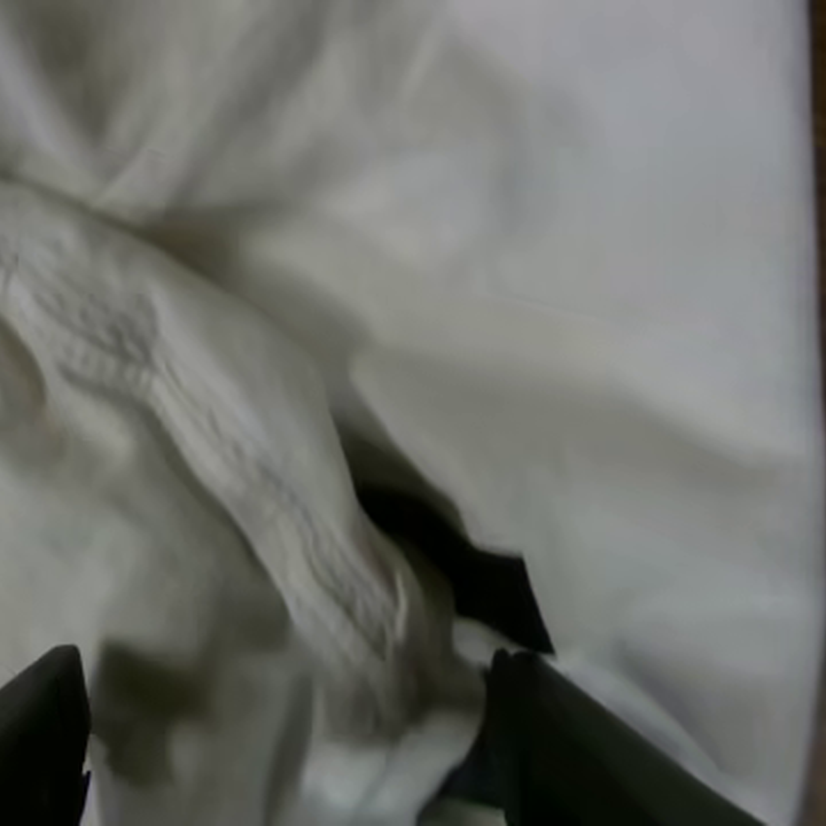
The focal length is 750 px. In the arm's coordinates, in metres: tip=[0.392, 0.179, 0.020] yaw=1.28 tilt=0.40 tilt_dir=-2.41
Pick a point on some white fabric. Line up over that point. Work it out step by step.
White fabric: pixel (487, 184)
Spot straight below the gripper: (346, 617)
Offset right in the image ≈ 0.016 m
Offset up in the image ≈ 0.062 m
Image right, in the arm's axes = (cos(yaw), sin(yaw)) = (cos(1.28), sin(1.28)) = (0.287, 0.958)
Image up, in the arm's axes = (-sin(yaw), cos(yaw)) = (-0.958, 0.287)
Move = offset right · image right + offset up · image up = 0.016 · (0.287, 0.958) + 0.062 · (-0.958, 0.287) = (-0.055, 0.033) m
New position = tip + move = (0.392, 0.179) + (-0.055, 0.033) = (0.337, 0.212) m
Distance to move = √((-0.055)² + 0.033²) = 0.064 m
Lined up to begin with (within 0.02 m)? 0.064 ≥ 0.02, so no
